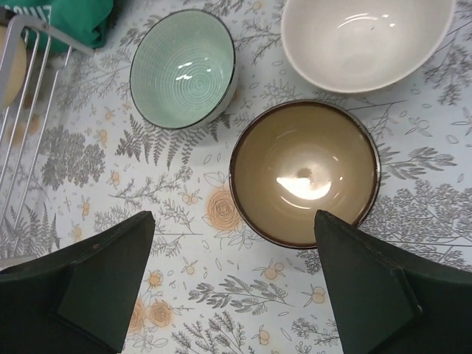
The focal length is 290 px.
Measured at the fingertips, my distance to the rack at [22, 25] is 33.2 cm.
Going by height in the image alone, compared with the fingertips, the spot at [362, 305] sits lower.
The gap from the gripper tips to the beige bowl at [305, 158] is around 13.4 cm.
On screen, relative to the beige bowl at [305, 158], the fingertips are lower.
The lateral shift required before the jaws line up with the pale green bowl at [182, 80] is 5.7 cm to the left.
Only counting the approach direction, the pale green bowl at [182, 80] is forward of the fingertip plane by 19.9 cm.
